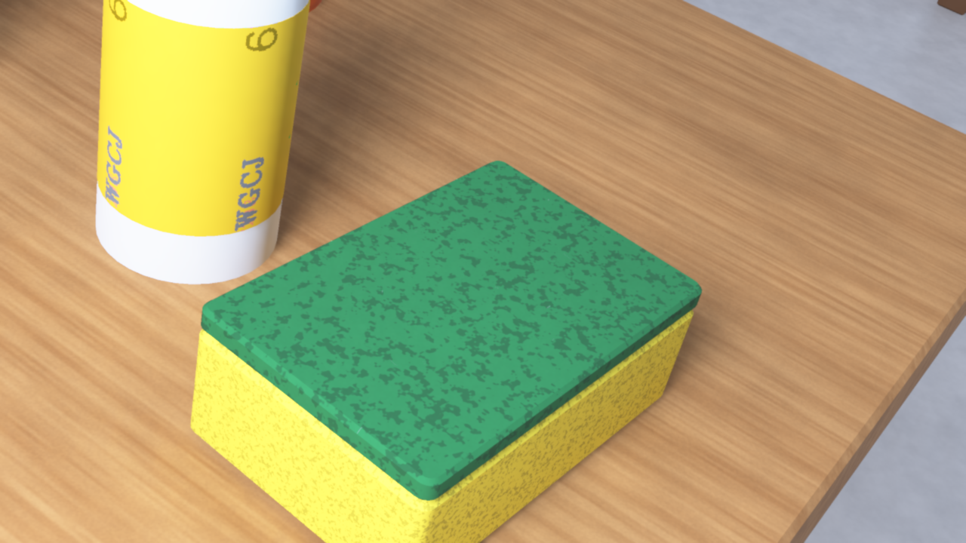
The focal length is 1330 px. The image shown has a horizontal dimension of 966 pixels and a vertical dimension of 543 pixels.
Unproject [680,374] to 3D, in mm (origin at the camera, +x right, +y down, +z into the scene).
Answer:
(51, 27, 346)

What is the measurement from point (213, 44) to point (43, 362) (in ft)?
0.27

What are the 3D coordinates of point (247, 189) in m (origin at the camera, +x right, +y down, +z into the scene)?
(-0.057, -0.020, 0.324)

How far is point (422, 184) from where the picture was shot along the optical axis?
39.2 centimetres

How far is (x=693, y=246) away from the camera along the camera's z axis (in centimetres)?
39.6

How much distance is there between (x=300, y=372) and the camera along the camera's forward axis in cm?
26.4

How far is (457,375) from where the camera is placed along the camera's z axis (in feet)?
0.90

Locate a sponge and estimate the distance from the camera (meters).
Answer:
[438, 361], 0.275 meters

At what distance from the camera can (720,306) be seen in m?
0.37

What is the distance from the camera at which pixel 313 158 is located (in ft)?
1.28

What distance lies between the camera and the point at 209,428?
0.29 metres

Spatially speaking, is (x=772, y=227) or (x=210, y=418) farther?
(x=772, y=227)

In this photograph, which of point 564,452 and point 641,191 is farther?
point 641,191

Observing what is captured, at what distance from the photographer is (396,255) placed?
0.987 feet

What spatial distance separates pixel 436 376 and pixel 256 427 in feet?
0.13

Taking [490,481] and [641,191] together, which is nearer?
[490,481]

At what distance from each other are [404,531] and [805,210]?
0.22 m

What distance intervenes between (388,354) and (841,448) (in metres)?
0.13
